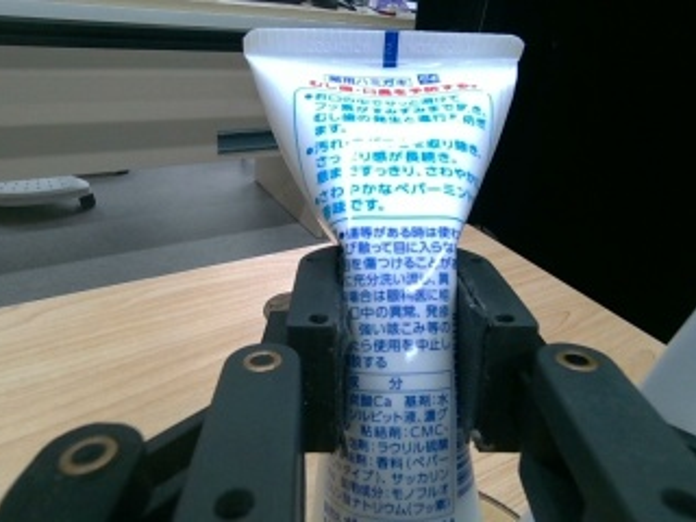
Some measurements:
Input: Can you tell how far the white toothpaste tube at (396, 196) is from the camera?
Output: 9 cm
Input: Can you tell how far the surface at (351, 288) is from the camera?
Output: 9 cm
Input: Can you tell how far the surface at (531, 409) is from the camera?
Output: 7 cm
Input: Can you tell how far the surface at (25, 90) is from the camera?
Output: 100 cm
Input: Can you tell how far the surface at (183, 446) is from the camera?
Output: 7 cm
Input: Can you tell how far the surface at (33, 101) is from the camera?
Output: 102 cm
